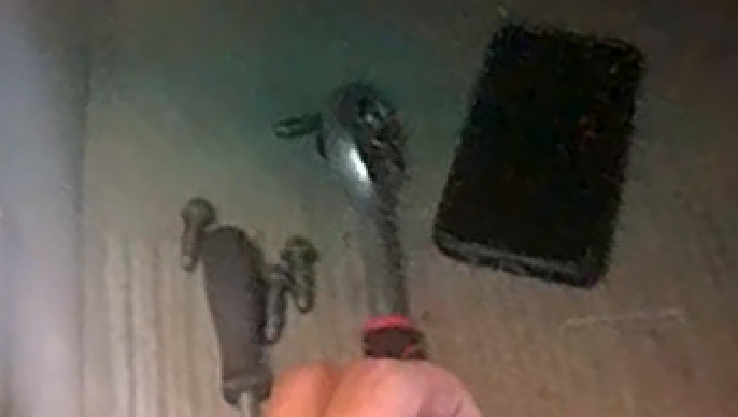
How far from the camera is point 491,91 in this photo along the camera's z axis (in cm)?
67.5

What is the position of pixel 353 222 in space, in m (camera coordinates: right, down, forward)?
(-0.008, 0.007, 0.614)

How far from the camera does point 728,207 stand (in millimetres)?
624

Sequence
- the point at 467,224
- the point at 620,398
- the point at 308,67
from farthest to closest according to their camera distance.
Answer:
the point at 308,67 > the point at 467,224 > the point at 620,398

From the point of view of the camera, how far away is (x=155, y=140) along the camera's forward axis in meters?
0.641

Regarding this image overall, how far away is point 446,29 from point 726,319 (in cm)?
22.4

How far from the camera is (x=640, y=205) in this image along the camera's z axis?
626 millimetres

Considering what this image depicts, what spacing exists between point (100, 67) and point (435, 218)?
0.644ft

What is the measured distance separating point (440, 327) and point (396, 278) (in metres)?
0.032

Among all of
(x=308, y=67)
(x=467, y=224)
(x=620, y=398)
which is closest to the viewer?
(x=620, y=398)

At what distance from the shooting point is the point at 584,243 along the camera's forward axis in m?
0.614

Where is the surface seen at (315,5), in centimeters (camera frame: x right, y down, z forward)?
(-3.0, -11.4, 69.9)

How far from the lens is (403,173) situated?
2.074 feet

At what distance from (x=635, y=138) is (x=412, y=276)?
0.145 metres

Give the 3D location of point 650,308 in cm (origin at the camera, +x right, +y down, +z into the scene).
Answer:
(12.8, 4.5, 59.0)

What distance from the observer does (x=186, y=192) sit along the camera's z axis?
2.055 ft

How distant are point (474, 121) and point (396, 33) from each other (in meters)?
0.077

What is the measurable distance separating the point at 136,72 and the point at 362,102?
12.9cm

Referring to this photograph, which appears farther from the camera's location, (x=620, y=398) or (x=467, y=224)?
(x=467, y=224)

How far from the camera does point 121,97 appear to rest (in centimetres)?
65.1

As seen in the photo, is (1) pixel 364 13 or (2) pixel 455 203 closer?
(2) pixel 455 203

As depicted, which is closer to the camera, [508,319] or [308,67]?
[508,319]

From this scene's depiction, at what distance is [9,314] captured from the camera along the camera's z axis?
493 mm
